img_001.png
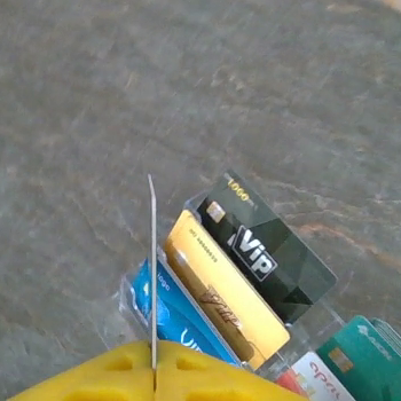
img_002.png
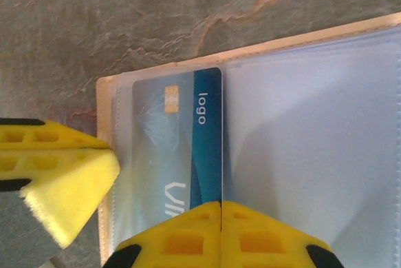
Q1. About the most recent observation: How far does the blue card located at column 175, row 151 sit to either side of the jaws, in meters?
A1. 0.020 metres left

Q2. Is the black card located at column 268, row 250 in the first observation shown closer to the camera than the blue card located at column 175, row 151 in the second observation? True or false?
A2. false

